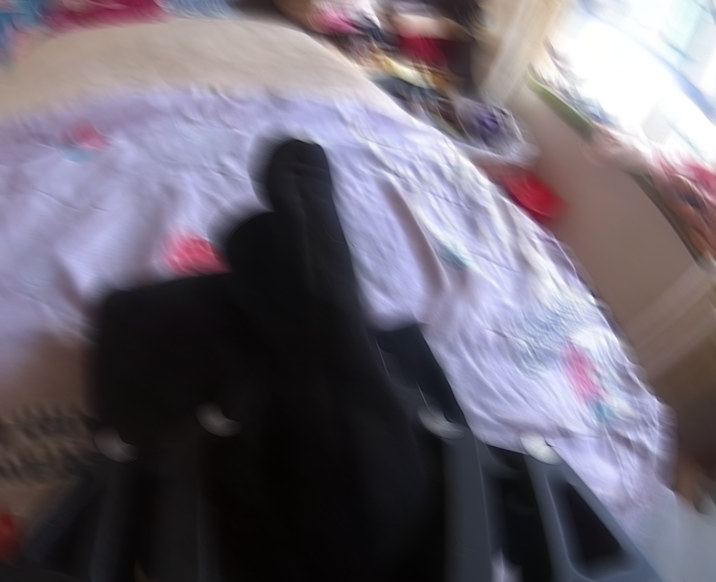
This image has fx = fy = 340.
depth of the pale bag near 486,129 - 1309 millimetres
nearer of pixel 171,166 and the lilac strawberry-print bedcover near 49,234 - The lilac strawberry-print bedcover near 49,234
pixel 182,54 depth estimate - 593 millimetres
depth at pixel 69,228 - 217 millimetres
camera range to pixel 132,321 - 178 millimetres
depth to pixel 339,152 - 453 millimetres
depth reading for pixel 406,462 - 72 millimetres
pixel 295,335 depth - 99 millimetres
